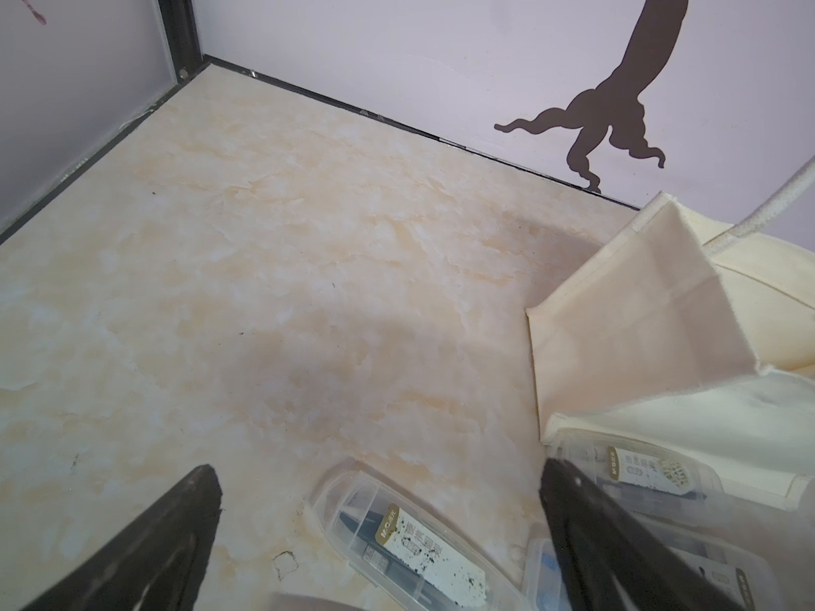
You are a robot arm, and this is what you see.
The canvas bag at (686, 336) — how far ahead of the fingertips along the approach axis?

10.2 centimetres

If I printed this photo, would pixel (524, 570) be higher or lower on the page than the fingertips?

lower

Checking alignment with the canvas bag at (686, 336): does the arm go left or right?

right

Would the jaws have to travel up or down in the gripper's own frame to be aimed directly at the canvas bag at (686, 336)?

down

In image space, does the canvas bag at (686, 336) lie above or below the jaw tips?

above

